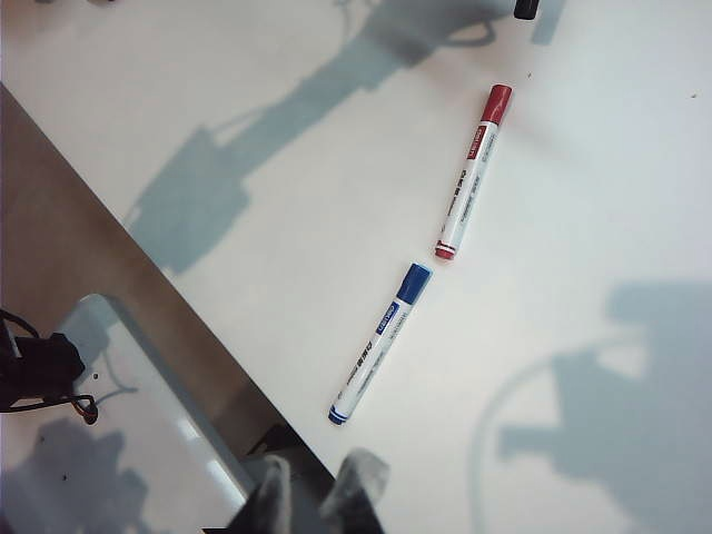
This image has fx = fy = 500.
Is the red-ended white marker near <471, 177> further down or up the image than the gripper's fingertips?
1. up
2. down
1. up
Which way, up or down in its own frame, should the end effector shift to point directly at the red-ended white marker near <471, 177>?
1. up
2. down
2. down
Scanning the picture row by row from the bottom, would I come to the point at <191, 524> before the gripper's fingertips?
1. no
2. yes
2. yes
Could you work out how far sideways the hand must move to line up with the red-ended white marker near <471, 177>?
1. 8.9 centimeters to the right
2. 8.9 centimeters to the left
1. 8.9 centimeters to the right
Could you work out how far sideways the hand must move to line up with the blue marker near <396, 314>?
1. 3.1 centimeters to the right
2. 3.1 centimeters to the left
1. 3.1 centimeters to the right
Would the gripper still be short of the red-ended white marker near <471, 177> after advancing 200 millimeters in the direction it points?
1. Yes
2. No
1. Yes
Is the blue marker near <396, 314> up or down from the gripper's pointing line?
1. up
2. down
2. down
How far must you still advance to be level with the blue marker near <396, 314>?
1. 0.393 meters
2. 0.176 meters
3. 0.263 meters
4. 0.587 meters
3. 0.263 meters
